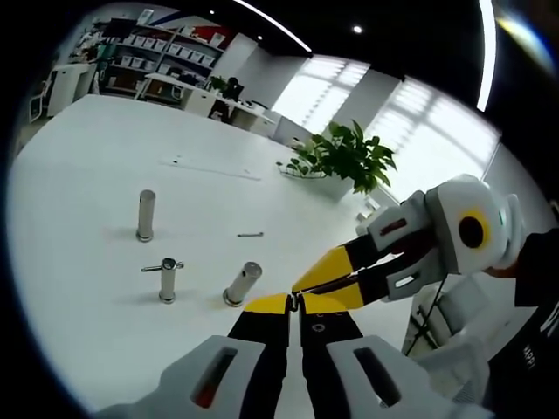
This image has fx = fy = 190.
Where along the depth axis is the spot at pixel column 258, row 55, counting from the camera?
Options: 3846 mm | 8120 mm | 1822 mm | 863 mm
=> 3846 mm
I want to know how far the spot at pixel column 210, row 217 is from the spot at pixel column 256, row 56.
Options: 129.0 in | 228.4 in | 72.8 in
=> 228.4 in
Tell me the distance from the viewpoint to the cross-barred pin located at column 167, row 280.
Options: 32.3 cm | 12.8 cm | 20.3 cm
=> 12.8 cm
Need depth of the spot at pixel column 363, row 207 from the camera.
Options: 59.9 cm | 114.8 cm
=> 114.8 cm
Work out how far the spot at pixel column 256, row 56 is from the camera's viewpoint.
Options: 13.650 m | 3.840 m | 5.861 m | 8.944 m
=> 3.840 m
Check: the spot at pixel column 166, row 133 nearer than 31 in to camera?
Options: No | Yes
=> Yes
